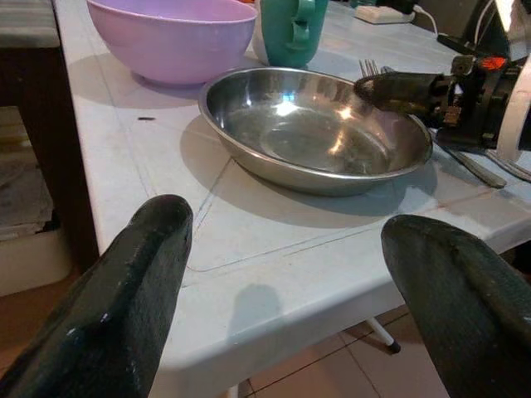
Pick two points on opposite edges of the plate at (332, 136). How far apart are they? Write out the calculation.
Physical size ~ 14.7 cm
Edge pixels: (198, 107), (428, 158)
Size in the image = sqrt((428 - 198)**2 + (158 - 107)**2) = 236 px
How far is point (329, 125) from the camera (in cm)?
28.7
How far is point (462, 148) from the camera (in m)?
0.236
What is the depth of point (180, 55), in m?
0.260
